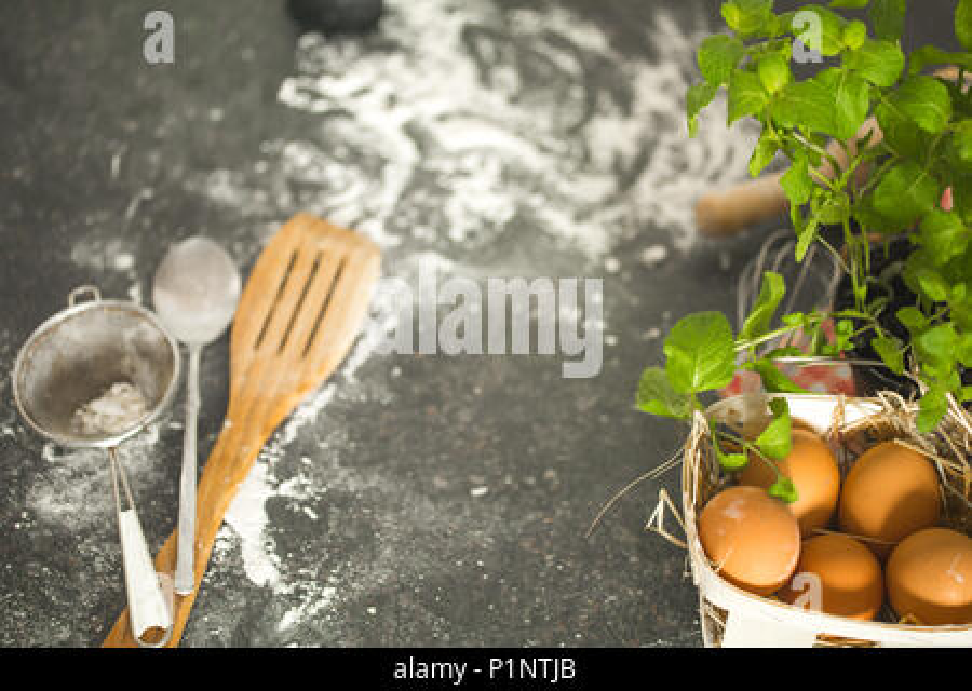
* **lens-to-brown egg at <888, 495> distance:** 25 inches
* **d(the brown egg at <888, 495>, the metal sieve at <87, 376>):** 17 inches
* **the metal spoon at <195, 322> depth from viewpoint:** 30 inches
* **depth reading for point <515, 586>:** 29 inches
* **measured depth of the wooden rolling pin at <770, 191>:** 32 inches
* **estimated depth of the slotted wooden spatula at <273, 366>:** 30 inches
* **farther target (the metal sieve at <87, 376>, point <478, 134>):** point <478, 134>
